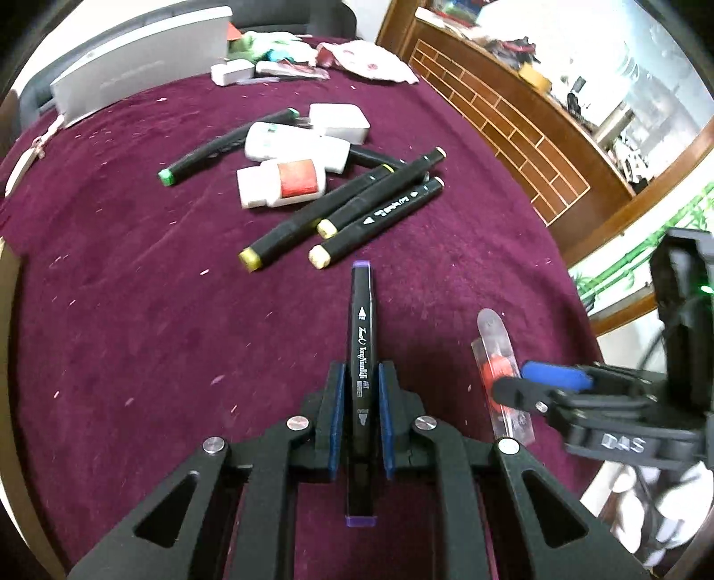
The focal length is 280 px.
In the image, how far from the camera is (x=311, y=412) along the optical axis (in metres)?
0.087

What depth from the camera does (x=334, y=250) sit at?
0.168 m

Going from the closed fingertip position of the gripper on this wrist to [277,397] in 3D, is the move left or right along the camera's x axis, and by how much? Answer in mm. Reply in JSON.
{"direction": "left", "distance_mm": 43}

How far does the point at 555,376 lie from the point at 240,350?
0.211m

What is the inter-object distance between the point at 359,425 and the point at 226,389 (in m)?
0.078

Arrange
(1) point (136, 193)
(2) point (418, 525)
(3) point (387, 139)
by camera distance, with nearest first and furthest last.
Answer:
(2) point (418, 525), (1) point (136, 193), (3) point (387, 139)

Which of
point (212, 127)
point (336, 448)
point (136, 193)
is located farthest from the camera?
point (212, 127)

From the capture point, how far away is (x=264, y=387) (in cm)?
13.8

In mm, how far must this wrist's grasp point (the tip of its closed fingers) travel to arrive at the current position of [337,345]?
31

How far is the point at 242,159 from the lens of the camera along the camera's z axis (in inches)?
7.71

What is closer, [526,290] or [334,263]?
[334,263]

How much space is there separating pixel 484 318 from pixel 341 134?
20.2 centimetres

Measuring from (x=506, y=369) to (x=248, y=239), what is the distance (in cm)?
19.5

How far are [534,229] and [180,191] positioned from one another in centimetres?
35.1

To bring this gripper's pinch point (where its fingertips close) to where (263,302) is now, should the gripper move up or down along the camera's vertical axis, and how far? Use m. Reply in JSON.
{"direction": "up", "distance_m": 0.034}

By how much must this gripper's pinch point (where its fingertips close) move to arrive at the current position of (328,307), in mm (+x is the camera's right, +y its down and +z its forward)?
(-17, -31, 36)

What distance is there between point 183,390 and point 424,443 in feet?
0.421

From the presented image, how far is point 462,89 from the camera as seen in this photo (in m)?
0.707

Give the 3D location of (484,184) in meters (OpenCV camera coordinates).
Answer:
(0.142, -0.131, 0.264)

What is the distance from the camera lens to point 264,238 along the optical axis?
157 millimetres

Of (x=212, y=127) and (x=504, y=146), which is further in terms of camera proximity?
(x=504, y=146)

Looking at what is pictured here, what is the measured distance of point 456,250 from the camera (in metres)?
0.212

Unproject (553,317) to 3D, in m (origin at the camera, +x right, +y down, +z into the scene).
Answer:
(0.190, 0.015, 0.217)

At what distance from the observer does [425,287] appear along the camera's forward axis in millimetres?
190

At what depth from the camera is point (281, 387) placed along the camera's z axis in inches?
5.55

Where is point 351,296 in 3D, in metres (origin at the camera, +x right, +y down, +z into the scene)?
(-0.003, -0.003, 0.144)
